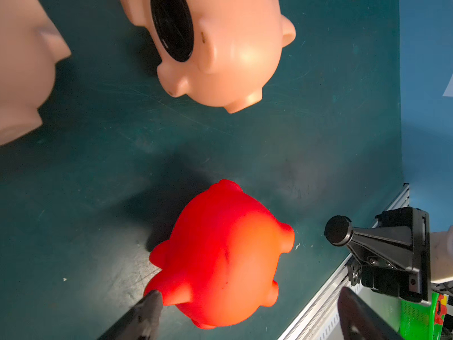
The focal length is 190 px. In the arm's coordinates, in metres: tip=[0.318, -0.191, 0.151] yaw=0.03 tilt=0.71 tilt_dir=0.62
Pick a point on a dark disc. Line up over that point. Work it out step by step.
Dark disc: pixel (172, 29)
Where the gripper would land: (205, 243)
Offset right in the image: about -0.014 m
Offset up in the image: about 0.141 m
Image right, in the arm's axes = (cos(yaw), sin(yaw)) = (cos(0.03), sin(0.03)) = (1.000, 0.030)
Image up, in the arm's axes = (-sin(yaw), cos(yaw)) = (-0.030, 1.000)
Move = offset right * image right + offset up * image up = -0.014 * (1.000, 0.030) + 0.141 * (-0.030, 1.000) = (-0.018, 0.141) m
Goal = tip + move = (0.318, -0.191) + (-0.018, 0.141) = (0.300, -0.050) m
Length of the move = sqrt((-0.018)^2 + 0.141^2) = 0.142 m
Lined up before moving (within 0.02 m)? 0.142 >= 0.02, so no
